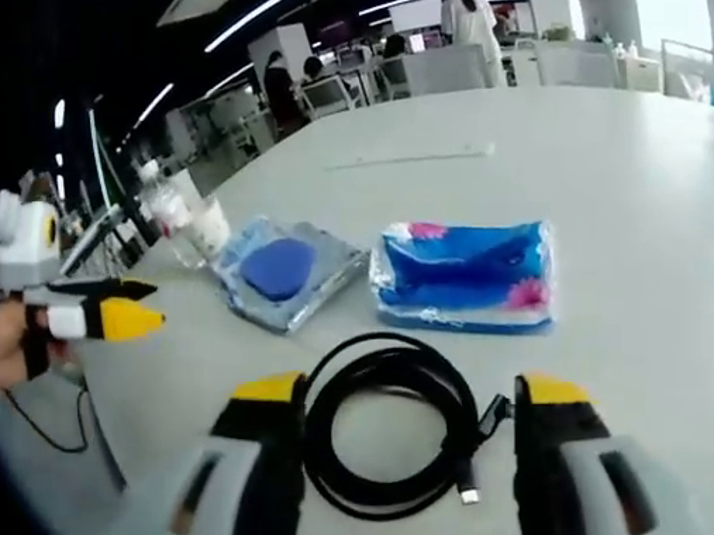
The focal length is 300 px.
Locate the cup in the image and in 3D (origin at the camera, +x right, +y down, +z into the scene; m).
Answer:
[206, 230], at (-0.199, -0.045, 0.348)

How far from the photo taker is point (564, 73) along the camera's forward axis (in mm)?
898

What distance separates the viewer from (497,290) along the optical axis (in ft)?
0.64

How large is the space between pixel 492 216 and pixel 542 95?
0.64 metres

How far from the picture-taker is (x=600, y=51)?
734 millimetres

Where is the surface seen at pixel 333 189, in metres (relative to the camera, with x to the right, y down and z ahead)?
(-0.040, -0.123, 0.455)

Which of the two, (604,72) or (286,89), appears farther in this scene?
(286,89)

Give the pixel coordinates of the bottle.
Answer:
(169, 207)

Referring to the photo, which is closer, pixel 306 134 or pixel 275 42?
pixel 306 134

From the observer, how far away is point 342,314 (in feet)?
0.80

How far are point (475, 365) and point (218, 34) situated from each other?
5.66m

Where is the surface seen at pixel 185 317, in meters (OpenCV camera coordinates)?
(-0.221, 0.066, 0.327)

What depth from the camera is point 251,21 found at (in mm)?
3586

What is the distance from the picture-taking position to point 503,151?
1.228 feet

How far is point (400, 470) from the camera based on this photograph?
0.441 ft

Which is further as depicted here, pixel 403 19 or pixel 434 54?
pixel 403 19

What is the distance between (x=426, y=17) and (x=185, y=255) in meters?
3.32

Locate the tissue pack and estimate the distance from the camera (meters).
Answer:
[466, 276], 0.208 meters

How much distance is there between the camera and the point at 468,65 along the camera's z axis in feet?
3.87

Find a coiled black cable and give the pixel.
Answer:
(390,421)

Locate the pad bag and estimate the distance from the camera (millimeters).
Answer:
(285, 271), 302 millimeters

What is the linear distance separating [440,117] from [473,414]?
656mm
